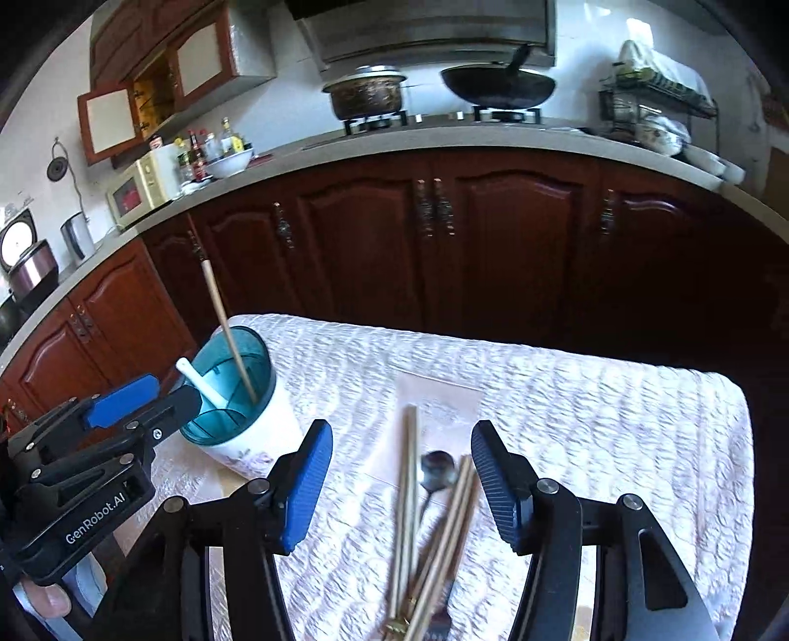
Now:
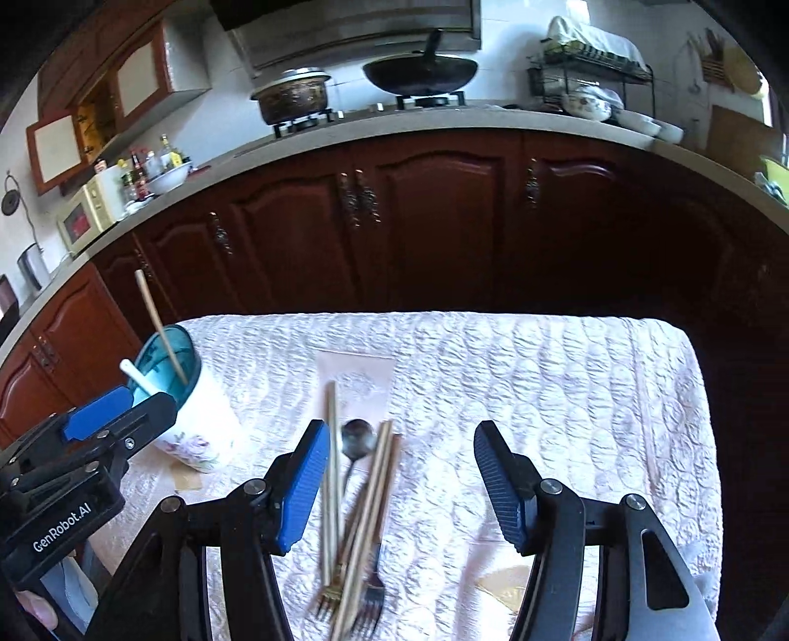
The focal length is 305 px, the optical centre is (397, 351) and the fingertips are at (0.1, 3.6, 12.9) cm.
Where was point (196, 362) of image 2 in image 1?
[271, 374]
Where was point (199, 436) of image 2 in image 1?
[265, 453]
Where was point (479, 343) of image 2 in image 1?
[567, 385]
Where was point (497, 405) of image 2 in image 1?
[576, 449]
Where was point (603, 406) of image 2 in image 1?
[667, 457]
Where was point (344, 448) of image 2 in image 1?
[425, 480]
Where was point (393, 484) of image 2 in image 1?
[471, 520]
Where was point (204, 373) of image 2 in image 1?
[278, 386]
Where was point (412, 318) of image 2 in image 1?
[502, 350]
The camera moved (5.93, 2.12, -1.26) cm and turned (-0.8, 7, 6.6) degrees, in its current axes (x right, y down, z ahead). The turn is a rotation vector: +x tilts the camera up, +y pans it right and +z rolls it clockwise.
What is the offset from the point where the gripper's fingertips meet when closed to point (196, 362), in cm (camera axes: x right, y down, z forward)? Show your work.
In image 1: (271, 374)
Lens distortion: too large to triangulate
Estimated depth: about 25.2 cm
Right of the camera: about -19.8 cm
Down from the camera: about 1.1 cm
From the fingertips = (right, down, depth) - fingertips = (-19.8, 1.1, 25.2) - (0.1, 3.6, 12.9) = (-19.9, -2.5, 12.3) cm
Would the fingertips close on that exact spot? no
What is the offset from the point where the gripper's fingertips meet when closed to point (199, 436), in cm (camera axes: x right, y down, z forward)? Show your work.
In image 1: (265, 453)
Lens distortion: too large to triangulate
Estimated depth: about 25.5 cm
Right of the camera: about -20.2 cm
Down from the camera: about 8.7 cm
From the fingertips = (right, down, depth) - fingertips = (-20.2, 8.7, 25.5) - (0.1, 3.6, 12.9) = (-20.3, 5.1, 12.6) cm
Would the fingertips close on that exact spot? no
